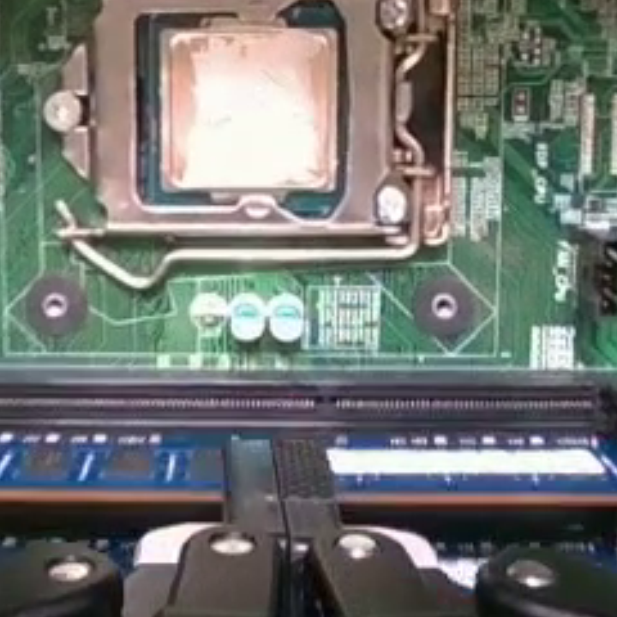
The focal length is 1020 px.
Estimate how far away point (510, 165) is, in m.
0.192
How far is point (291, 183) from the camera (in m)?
0.189
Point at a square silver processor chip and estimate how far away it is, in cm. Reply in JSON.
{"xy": [250, 91], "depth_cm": 18.7}
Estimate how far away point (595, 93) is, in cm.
19.0
